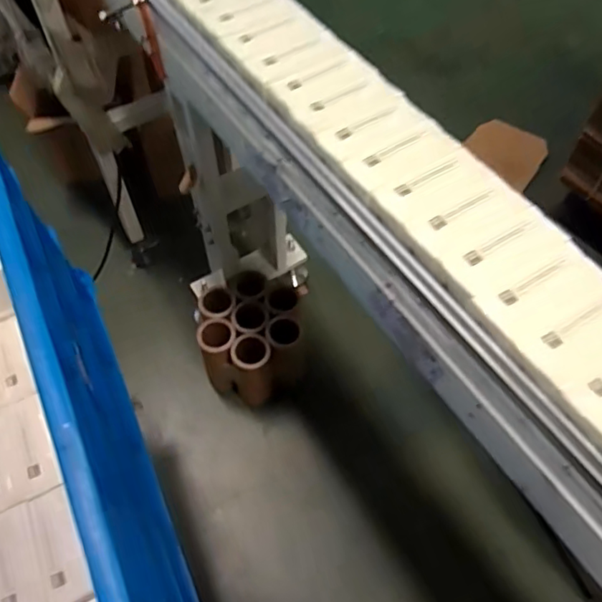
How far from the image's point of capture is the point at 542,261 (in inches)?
23.13

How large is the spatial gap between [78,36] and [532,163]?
1613mm

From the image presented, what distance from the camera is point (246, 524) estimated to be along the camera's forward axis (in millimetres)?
1440

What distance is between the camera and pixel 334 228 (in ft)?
2.441

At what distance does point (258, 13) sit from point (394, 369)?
1085 mm

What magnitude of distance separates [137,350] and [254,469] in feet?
1.695

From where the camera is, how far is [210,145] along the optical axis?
1189 mm

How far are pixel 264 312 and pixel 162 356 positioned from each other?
410 millimetres

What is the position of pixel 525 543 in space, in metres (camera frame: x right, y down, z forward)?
(0.568, 0.613, 1.412)

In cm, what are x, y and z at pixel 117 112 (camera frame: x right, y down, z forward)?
(-45.3, -46.6, 138.4)

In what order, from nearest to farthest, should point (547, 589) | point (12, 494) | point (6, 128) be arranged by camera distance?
point (12, 494) < point (547, 589) < point (6, 128)

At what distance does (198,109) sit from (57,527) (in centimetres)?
75.6

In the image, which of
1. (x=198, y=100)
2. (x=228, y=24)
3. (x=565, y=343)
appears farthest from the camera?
(x=198, y=100)

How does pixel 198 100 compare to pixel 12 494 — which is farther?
pixel 198 100

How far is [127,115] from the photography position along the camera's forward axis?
1.394m

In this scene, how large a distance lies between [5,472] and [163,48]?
0.736 meters

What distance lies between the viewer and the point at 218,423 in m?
1.573

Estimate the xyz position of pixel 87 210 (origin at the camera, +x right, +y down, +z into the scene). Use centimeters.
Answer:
(-77.2, -32.8, 202.4)

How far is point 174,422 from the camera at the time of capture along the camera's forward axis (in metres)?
1.572

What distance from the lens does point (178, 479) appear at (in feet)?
4.899

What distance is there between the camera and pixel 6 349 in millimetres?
831

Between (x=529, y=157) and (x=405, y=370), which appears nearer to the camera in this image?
(x=405, y=370)

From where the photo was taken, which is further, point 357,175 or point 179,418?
point 179,418
